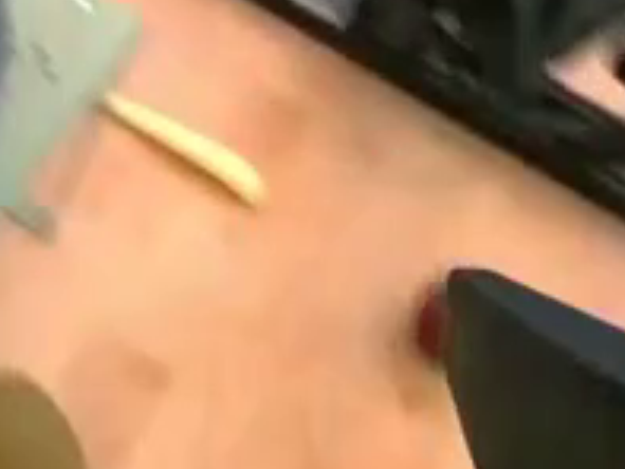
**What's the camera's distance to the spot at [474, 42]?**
46.9 cm

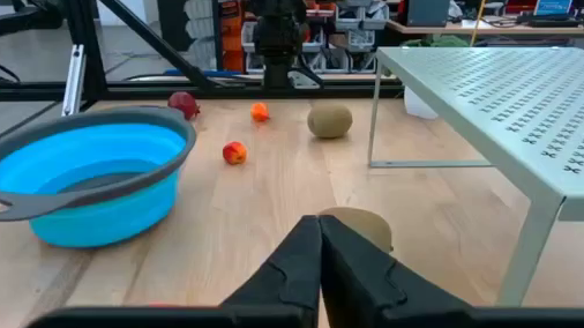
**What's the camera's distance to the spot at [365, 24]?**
219.1 cm

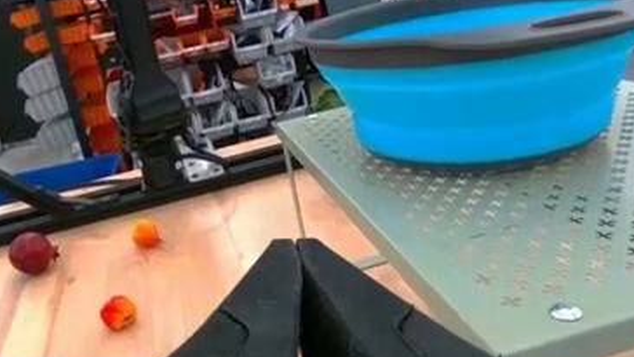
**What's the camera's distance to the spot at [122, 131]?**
73.6 cm

